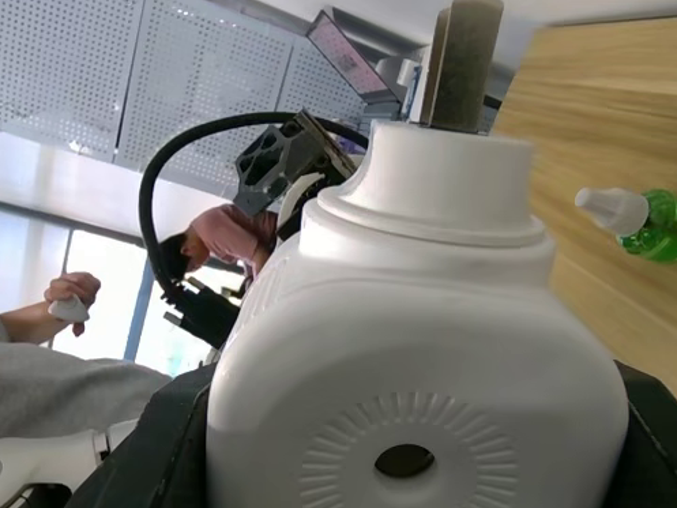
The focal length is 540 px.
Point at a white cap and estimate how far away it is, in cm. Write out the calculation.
Pixel: (635, 219)
Opposite edges: (587, 188), (642, 225)
Apparent span = √((642 - 587)² + (225 - 188)²) = 66 px
True span ≈ 4.0 cm
Depth = focal length × true span / apparent span = 540 × 4.0 / 66 = 32.7 cm
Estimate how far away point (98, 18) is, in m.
1.221
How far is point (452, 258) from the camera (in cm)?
6.5
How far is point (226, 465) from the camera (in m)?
0.070
